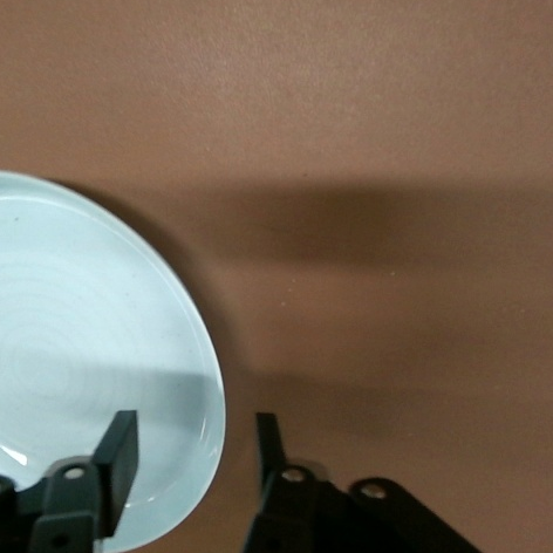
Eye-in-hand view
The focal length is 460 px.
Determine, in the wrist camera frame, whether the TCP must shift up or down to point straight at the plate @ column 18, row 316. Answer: Up
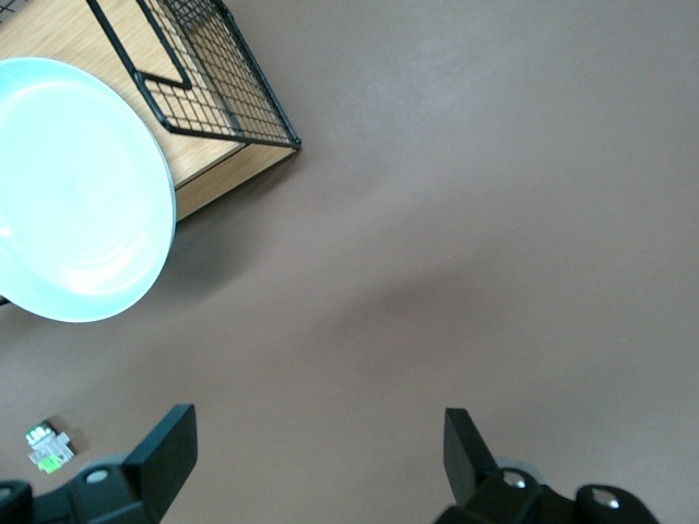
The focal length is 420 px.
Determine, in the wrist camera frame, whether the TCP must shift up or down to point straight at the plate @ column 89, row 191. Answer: Up
